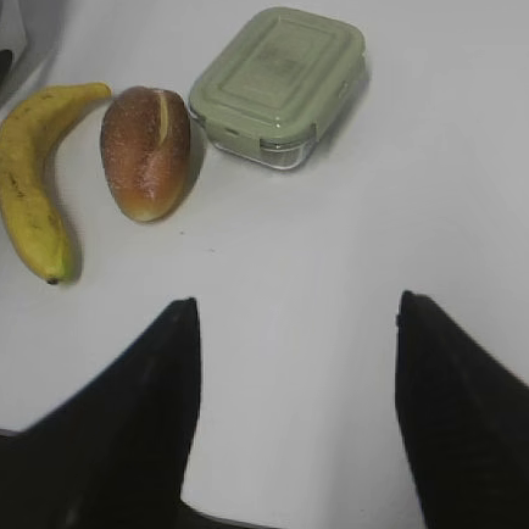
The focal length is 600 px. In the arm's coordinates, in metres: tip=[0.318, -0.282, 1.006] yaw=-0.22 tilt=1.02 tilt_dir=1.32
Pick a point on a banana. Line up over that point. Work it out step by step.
Banana: pixel (35, 126)
Spot straight below the gripper: (271, 520)
Error right in the picture: about -0.187 m
Error up in the picture: about 0.280 m
Picture right, in the arm's axes = (cos(yaw), sin(yaw)) = (cos(-0.22), sin(-0.22)) = (0.976, -0.218)
Picture up, in the arm's axes = (-sin(yaw), cos(yaw)) = (0.218, 0.976)
Move = error right * picture right + error up * picture up = -0.187 * (0.976, -0.218) + 0.280 * (0.218, 0.976) = (-0.121, 0.314) m
Goal = tip + move = (0.318, -0.282) + (-0.121, 0.314) = (0.197, 0.032) m
Distance to move = sqrt((-0.121)^2 + 0.314^2) = 0.337 m
Lined up before the move (within 0.02 m)? 0.337 >= 0.02, so no
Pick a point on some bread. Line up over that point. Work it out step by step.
Bread: pixel (144, 139)
Spot straight below the gripper: (271, 520)
Error right in the picture: about -0.093 m
Error up in the picture: about 0.236 m
Picture right, in the arm's axes = (cos(yaw), sin(yaw)) = (cos(-0.22), sin(-0.22)) = (0.976, -0.218)
Picture up, in the arm's axes = (-sin(yaw), cos(yaw)) = (0.218, 0.976)
Move = error right * picture right + error up * picture up = -0.093 * (0.976, -0.218) + 0.236 * (0.218, 0.976) = (-0.039, 0.251) m
Goal = tip + move = (0.318, -0.282) + (-0.039, 0.251) = (0.279, -0.031) m
Distance to move = sqrt((-0.039)^2 + 0.251^2) = 0.254 m
Lined up before the move (within 0.02 m)? 0.254 >= 0.02, so no
